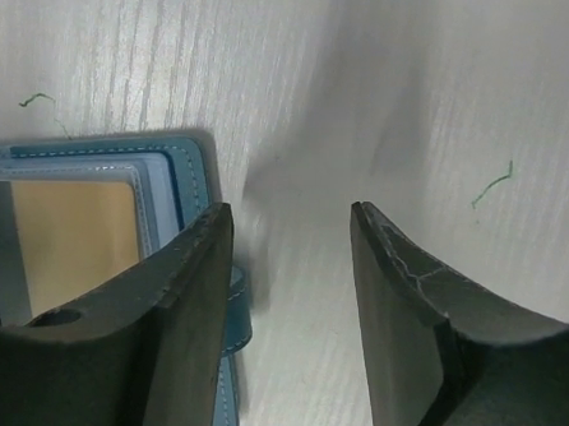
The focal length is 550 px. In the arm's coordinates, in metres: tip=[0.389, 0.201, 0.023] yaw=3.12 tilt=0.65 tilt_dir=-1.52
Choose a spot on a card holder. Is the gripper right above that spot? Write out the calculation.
Card holder: pixel (185, 176)
Where the gripper would land: (293, 194)
Error right in the image ≈ -0.030 m
Error up in the image ≈ 0.006 m
Image right, in the arm's axes = (cos(yaw), sin(yaw)) = (cos(3.12), sin(3.12)) = (-1.000, 0.022)
Image up, in the arm's axes = (-sin(yaw), cos(yaw)) = (-0.022, -1.000)
Move = error right × image right + error up × image up = -0.030 × (-1.000, 0.022) + 0.006 × (-0.022, -1.000) = (0.030, -0.007) m
Target = tip + move = (0.389, 0.201) + (0.030, -0.007) = (0.419, 0.194) m
Length of the move = √(0.030² + (-0.007)²) = 0.031 m
Lined up (within 0.02 m)? 0.031 ≥ 0.02, so no
